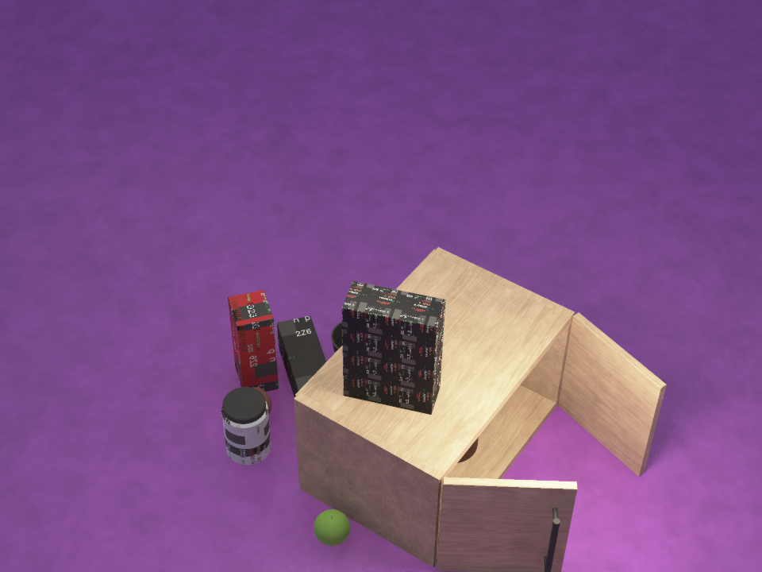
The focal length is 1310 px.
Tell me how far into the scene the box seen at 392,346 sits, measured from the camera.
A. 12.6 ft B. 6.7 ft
B.

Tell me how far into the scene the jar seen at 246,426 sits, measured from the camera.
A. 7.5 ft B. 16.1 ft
A.

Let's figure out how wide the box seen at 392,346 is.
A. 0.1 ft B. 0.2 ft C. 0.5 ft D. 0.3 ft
C.

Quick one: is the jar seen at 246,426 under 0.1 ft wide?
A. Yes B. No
B.

